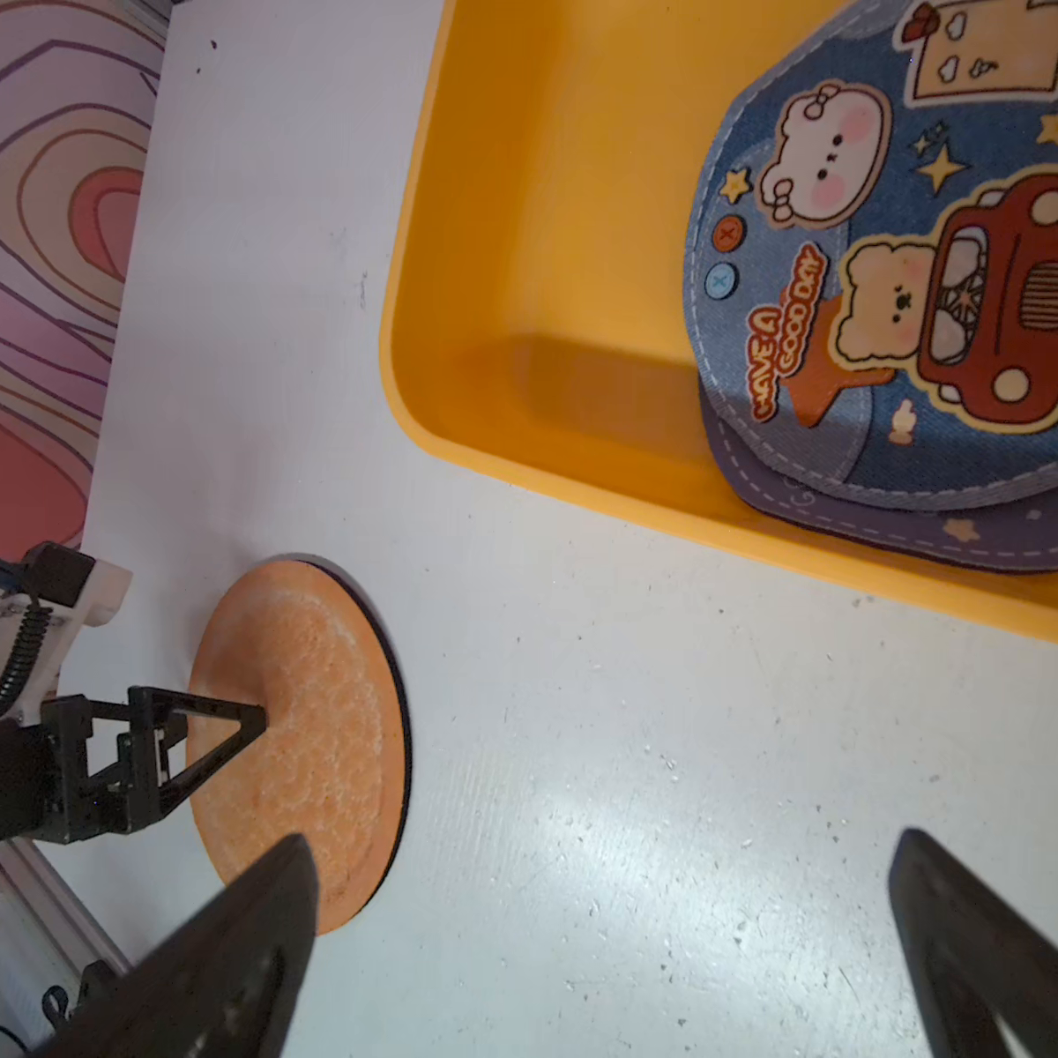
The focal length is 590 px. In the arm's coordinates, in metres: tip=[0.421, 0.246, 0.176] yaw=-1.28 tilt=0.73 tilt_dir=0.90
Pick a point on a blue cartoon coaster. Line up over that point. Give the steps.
Blue cartoon coaster: at (982, 257)
Spot straight below the gripper: (800, 709)
Gap right in the picture ≈ 0.068 m
Gap up in the picture ≈ 0.147 m
Picture right, in the arm's axes = (cos(yaw), sin(yaw)) = (cos(-1.28), sin(-1.28)) = (0.287, -0.958)
Picture up, in the arm's axes = (-sin(yaw), cos(yaw)) = (0.958, 0.287)
Move = gap right · picture right + gap up · picture up = 0.068 · (0.287, -0.958) + 0.147 · (0.958, 0.287) = (0.160, -0.023) m
Goal = tip + move = (0.421, 0.246) + (0.160, -0.023) = (0.581, 0.223) m
Length of the move = √(0.160² + (-0.023)²) = 0.162 m
Already lined up (within 0.02 m)? 0.162 ≥ 0.02, so no
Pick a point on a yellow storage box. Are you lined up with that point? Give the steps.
Yellow storage box: at (524, 301)
Spot straight below the gripper: (800, 709)
Gap right in the picture ≈ -0.129 m
Gap up in the picture ≈ 0.180 m
Picture right, in the arm's axes = (cos(yaw), sin(yaw)) = (cos(-1.28), sin(-1.28)) = (0.287, -0.958)
Picture up, in the arm's axes = (-sin(yaw), cos(yaw)) = (0.958, 0.287)
Move = gap right · picture right + gap up · picture up = -0.129 · (0.287, -0.958) + 0.180 · (0.958, 0.287) = (0.135, 0.175) m
Goal = tip + move = (0.421, 0.246) + (0.135, 0.175) = (0.556, 0.421) m
Length of the move = √(0.135² + 0.175²) = 0.221 m
Lined up (within 0.02 m)? 0.221 ≥ 0.02, so no
